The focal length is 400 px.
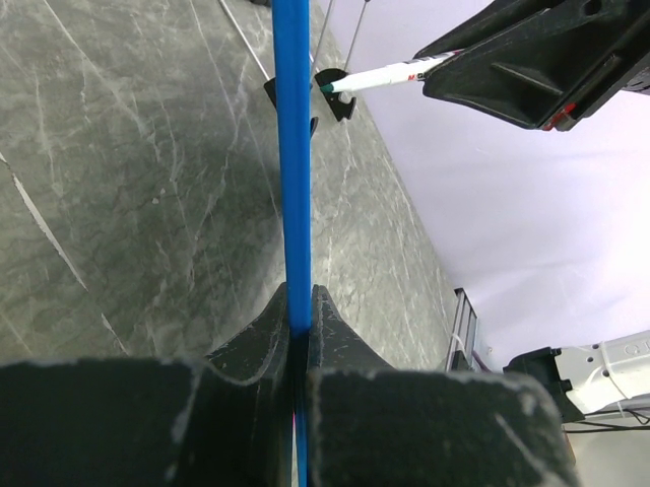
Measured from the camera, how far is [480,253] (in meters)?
0.76

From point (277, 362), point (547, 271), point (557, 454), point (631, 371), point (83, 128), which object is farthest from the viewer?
point (547, 271)

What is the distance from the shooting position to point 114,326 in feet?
0.67

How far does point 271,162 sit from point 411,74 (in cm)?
20.5

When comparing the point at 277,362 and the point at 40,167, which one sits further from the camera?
the point at 40,167

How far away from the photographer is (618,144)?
0.62 meters

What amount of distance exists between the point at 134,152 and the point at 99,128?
0.94 inches

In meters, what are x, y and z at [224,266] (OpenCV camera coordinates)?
(-0.070, 0.014, 0.283)

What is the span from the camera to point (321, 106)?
1.743ft

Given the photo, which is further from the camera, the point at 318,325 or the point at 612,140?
the point at 612,140

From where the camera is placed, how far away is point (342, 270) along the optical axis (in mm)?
424

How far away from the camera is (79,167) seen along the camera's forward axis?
0.22m

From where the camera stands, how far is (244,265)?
300 millimetres

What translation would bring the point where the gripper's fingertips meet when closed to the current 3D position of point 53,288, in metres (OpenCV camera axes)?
(-0.122, 0.002, 0.037)

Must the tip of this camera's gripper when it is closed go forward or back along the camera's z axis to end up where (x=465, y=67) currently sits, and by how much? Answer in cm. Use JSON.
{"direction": "forward", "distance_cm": 4.7}

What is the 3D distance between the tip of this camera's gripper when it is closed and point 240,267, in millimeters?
157

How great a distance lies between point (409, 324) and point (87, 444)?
519 mm

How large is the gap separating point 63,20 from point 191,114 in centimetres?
9.5

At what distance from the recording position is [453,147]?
70.3 centimetres

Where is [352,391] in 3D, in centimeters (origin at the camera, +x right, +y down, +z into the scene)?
(0.2, 1.2, 3.3)

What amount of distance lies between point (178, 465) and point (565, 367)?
21.25 inches

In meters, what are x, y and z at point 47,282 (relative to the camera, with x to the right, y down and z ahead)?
(-0.130, 0.017, 0.185)

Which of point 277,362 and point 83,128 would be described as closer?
point 277,362

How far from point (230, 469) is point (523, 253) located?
2.578 feet

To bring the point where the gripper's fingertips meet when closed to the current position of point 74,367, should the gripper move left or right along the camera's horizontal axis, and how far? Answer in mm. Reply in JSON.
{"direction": "left", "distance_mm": 16}

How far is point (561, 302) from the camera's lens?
29.33 inches

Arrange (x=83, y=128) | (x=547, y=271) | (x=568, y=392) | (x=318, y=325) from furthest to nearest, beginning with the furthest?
(x=547, y=271) → (x=568, y=392) → (x=83, y=128) → (x=318, y=325)
